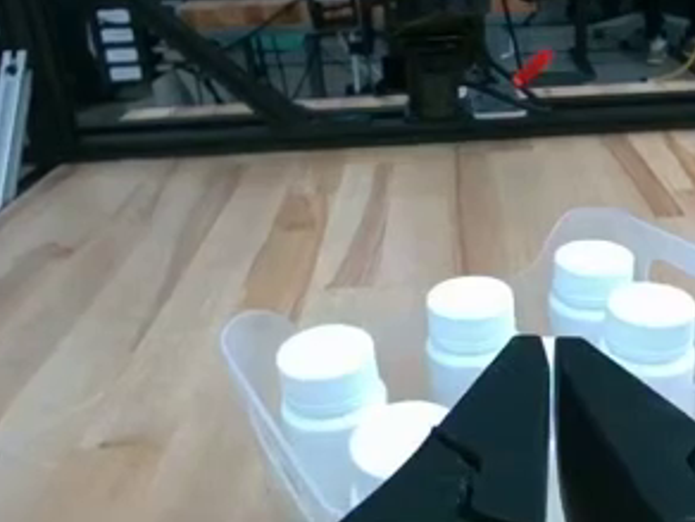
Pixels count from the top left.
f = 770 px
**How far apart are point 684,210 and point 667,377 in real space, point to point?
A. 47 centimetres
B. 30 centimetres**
B.

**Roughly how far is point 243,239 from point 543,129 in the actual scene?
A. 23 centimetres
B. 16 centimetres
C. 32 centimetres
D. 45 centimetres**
C.

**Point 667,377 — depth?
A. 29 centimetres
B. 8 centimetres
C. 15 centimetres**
A.

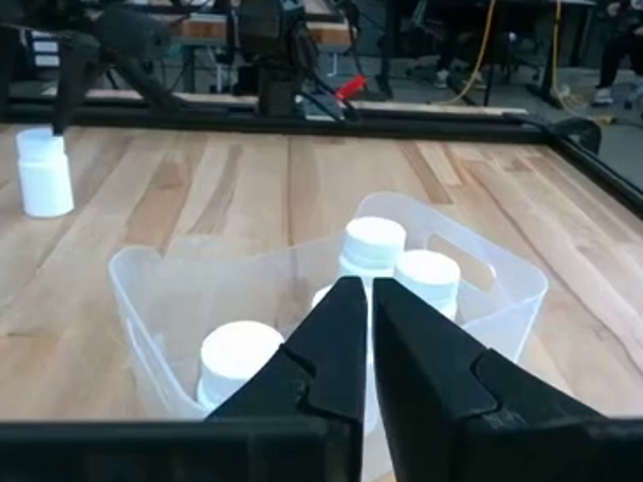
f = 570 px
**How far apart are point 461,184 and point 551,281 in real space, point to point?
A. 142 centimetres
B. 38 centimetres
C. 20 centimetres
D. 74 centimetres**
C.

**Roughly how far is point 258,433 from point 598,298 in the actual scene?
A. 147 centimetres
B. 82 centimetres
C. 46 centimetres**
C.

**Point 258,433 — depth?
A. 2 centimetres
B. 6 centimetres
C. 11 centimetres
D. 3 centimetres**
D.

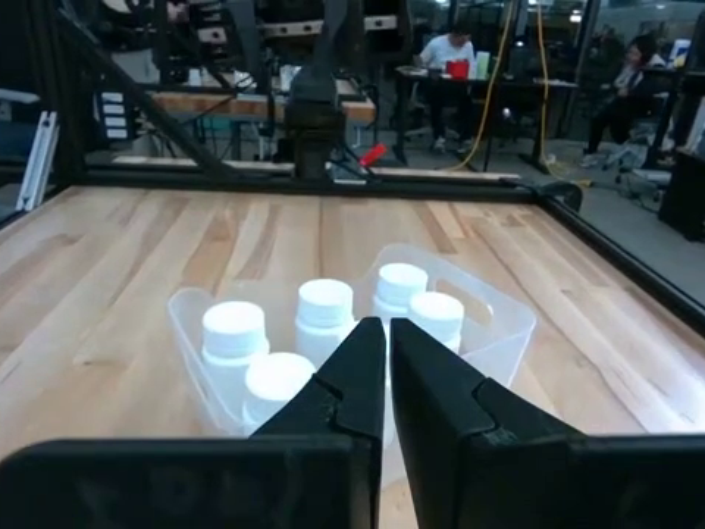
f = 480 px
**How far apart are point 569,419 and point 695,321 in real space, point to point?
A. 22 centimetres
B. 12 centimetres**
A.

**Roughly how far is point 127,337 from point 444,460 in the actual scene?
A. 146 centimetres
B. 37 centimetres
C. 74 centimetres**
B.

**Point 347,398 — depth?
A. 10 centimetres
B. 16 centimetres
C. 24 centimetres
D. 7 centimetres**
D.

